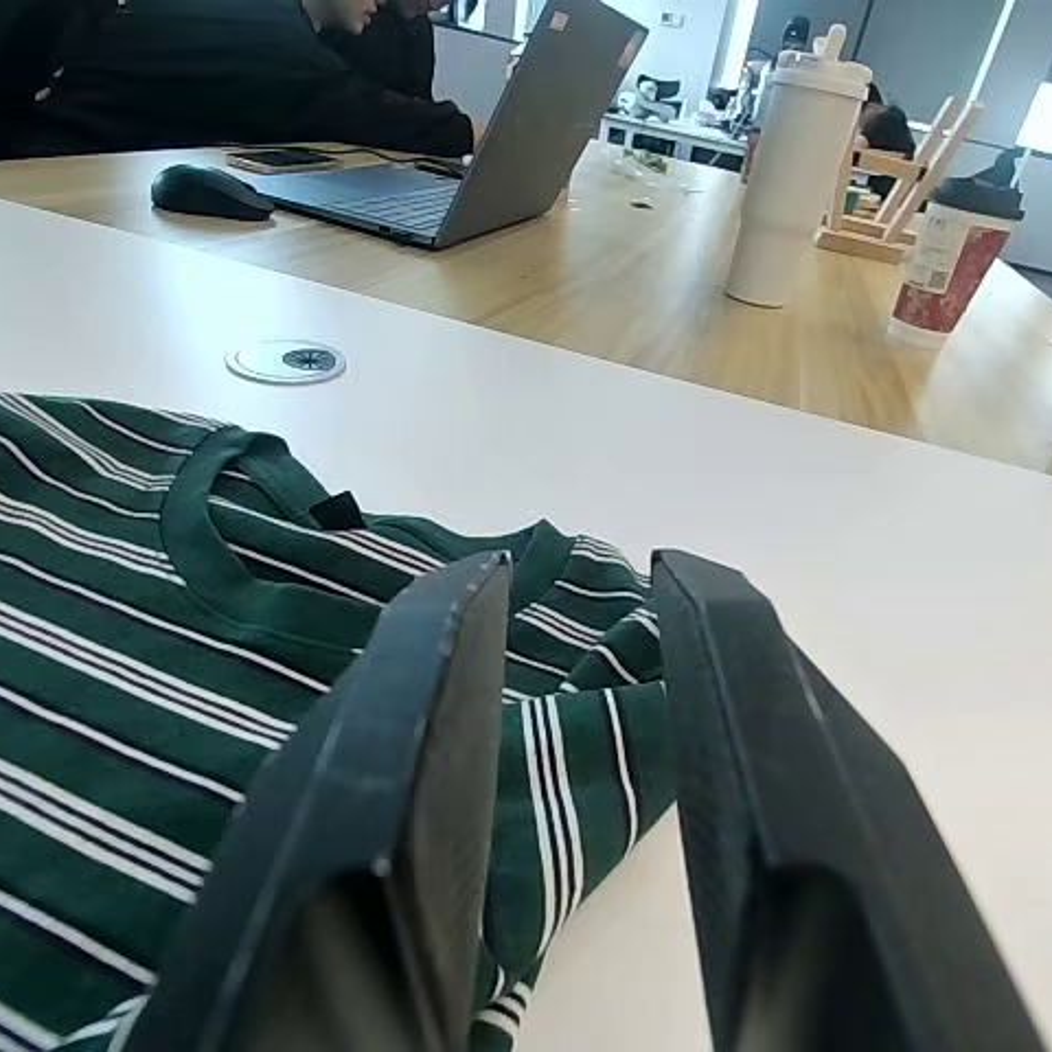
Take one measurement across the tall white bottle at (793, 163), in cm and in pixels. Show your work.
Physical size: about 8.2 cm
Endpoints: (754, 152), (839, 176)
Size in the image = sqrt((839 - 754)^2 + (176 - 152)^2) = 88 px
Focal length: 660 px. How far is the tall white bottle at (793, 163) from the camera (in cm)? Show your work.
Distance = focal length * physical size / size in the image = 660 * 8.2 / 88 = 61.5 cm
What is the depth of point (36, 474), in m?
0.233
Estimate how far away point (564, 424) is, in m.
0.366
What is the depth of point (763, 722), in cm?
6.3
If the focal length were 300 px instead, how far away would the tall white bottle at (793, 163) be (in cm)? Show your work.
Distance = focal length * physical size / size in the image = 300 * 8.2 / 88 = 28.0 cm
